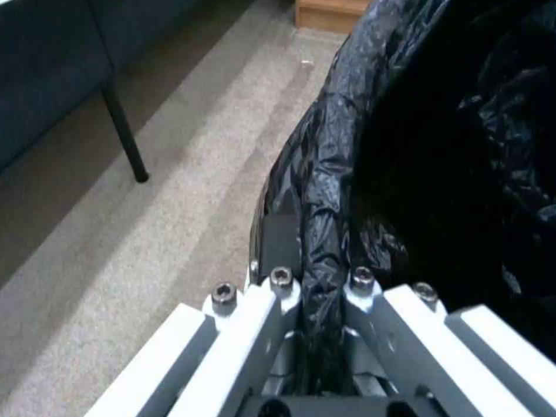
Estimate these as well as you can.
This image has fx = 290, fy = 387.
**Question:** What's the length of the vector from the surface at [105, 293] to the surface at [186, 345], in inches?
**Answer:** 19.4 in.

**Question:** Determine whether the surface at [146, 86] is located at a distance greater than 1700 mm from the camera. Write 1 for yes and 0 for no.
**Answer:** 0

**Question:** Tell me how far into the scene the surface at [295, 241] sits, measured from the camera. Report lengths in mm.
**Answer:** 101 mm.

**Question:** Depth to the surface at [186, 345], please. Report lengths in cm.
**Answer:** 7.0 cm.

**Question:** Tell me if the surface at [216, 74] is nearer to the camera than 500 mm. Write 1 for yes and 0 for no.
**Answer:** 0

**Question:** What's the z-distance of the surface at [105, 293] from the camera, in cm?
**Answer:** 47.7 cm.

